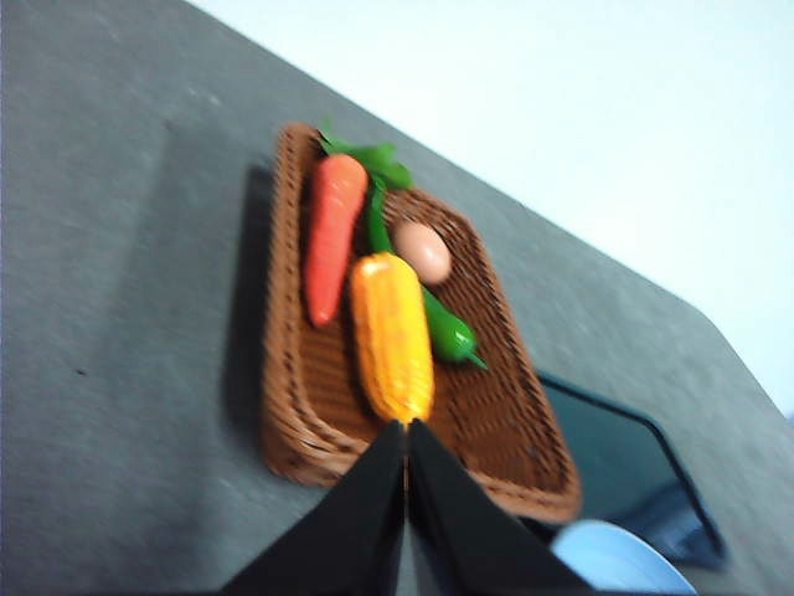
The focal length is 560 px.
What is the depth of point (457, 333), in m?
0.40
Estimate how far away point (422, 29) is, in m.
0.69
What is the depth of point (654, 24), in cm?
73.4
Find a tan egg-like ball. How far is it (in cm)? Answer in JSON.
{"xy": [426, 252], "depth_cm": 45.5}
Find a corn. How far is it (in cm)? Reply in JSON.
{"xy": [390, 335], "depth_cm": 33.5}
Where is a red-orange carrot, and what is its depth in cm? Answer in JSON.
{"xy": [333, 237], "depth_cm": 38.2}
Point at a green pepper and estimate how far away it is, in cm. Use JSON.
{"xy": [448, 335], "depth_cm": 39.9}
